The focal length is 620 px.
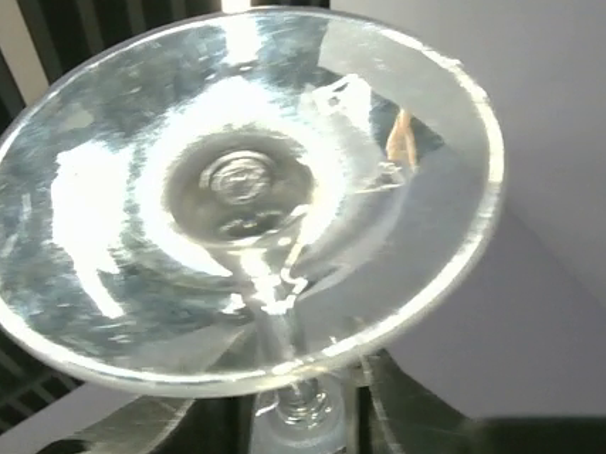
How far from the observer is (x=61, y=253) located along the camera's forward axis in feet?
0.328

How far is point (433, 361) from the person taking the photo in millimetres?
939

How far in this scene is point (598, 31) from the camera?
71.7 cm

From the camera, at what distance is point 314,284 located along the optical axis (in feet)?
0.317

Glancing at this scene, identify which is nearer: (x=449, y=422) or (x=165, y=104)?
(x=449, y=422)

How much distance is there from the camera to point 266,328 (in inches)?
3.63

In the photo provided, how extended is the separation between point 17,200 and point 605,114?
0.808 metres

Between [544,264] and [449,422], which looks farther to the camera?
[544,264]

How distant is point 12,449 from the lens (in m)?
0.891

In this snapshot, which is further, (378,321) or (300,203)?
(300,203)

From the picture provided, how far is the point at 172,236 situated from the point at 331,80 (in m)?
0.041

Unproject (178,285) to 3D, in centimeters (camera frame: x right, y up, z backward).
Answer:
(-2.0, -1.0, -10.0)

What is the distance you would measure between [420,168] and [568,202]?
0.901m

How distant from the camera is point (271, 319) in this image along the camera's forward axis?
94 millimetres

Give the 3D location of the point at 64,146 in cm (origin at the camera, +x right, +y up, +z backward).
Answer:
(-4.2, 1.4, -11.0)

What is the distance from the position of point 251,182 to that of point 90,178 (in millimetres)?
28

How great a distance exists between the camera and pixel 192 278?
100mm

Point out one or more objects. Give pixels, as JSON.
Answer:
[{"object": "stem", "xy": [295, 392]}]
